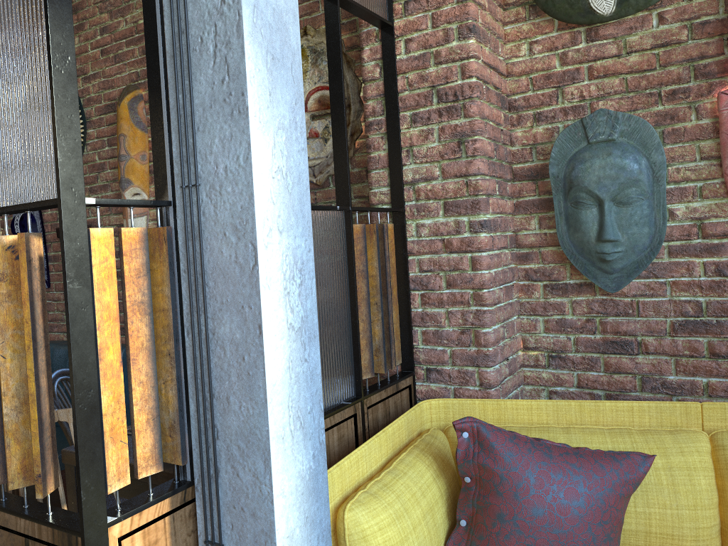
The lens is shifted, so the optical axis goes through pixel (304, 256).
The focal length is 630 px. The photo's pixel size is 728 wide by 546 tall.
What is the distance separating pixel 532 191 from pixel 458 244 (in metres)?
0.44

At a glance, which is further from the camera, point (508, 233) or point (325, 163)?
point (325, 163)

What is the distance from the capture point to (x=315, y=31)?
2.79 metres

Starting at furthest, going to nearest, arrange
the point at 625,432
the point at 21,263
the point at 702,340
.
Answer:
the point at 702,340 > the point at 625,432 > the point at 21,263

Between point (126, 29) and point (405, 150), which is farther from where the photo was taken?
point (126, 29)

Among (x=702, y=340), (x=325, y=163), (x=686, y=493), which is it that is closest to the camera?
(x=686, y=493)

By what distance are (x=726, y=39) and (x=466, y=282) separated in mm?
1132

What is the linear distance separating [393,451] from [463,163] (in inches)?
38.5

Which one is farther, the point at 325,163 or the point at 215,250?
the point at 325,163

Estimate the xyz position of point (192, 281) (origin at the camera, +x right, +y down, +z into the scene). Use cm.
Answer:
(-23, 5, 129)

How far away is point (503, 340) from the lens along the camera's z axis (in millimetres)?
2226

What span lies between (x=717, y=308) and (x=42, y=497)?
2067 millimetres

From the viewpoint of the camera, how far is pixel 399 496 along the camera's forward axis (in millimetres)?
1603

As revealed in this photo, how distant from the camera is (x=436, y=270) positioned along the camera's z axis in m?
2.21

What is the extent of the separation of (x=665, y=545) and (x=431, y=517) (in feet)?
2.23

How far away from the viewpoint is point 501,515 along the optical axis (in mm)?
1630

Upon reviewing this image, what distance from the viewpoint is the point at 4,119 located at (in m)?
1.22

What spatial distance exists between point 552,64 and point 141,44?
2.25 metres

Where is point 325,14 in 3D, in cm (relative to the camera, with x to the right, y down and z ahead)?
(6, -76, 196)

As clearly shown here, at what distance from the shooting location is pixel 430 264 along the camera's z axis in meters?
2.23

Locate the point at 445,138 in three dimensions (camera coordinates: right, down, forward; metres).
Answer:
(0.49, -0.41, 2.17)

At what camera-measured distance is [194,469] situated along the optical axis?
4.32ft

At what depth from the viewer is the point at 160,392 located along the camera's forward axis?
4.37 ft
